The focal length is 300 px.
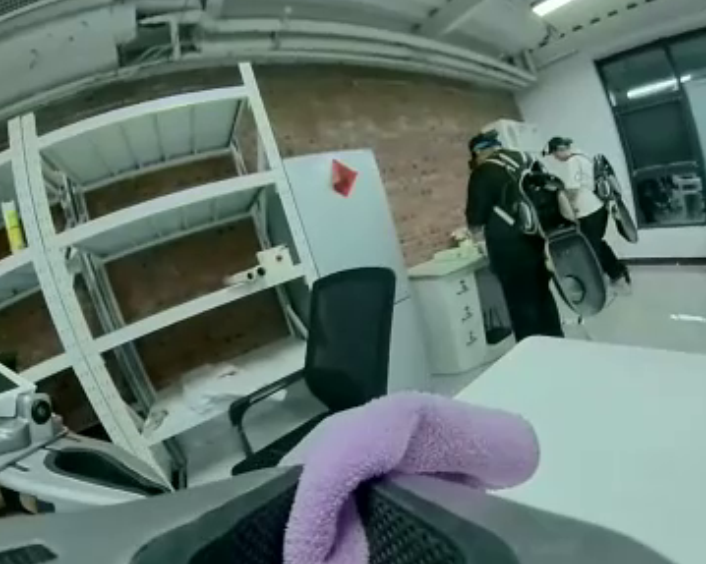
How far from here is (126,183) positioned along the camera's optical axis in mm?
1487

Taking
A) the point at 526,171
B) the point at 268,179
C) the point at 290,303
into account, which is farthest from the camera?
the point at 290,303

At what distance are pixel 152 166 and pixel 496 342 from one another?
270.5 centimetres

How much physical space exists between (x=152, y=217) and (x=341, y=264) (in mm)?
883

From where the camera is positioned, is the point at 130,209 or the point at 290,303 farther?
the point at 290,303

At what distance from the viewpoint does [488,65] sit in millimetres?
2827

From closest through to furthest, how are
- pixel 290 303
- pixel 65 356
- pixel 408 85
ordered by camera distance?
pixel 65 356
pixel 290 303
pixel 408 85

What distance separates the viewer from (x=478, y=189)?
165.9 centimetres

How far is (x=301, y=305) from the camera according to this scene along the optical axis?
5.816 ft

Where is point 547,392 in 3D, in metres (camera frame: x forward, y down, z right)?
(0.388, 0.158, 0.298)

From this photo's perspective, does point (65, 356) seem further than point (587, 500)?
Yes

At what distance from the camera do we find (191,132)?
138.1 centimetres

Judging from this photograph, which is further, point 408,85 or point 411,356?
point 408,85

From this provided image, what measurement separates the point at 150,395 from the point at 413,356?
5.114ft

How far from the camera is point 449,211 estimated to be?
278.0 centimetres

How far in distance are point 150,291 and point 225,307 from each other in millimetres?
465

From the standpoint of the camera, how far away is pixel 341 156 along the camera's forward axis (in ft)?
4.900

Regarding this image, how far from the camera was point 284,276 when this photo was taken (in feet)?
4.150

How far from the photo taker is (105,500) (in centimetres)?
11.1

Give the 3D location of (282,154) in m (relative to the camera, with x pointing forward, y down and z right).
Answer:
(2.011, -0.912, -0.487)

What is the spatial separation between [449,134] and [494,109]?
1112 mm

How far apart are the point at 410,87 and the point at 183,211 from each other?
2.492 metres

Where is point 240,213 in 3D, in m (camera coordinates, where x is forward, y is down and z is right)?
(1.756, -0.437, -0.684)
